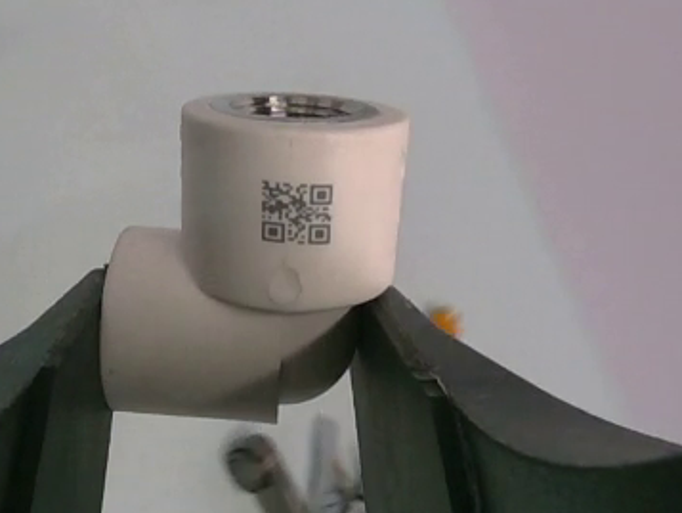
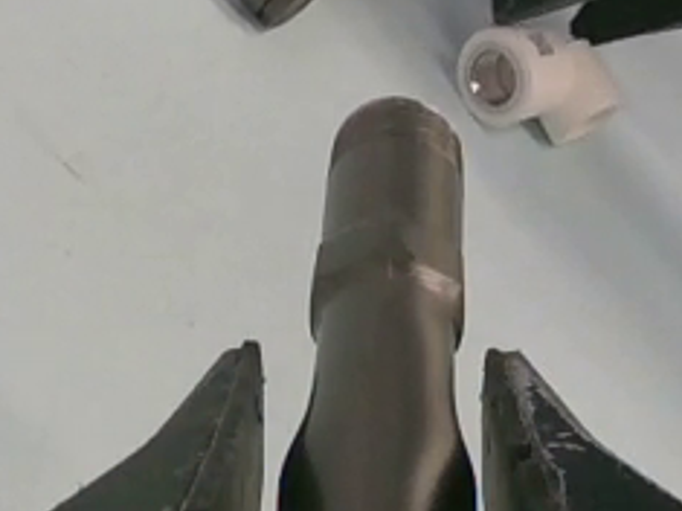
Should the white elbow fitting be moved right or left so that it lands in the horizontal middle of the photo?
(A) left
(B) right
(A) left

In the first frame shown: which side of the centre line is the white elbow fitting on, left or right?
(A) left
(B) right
(A) left

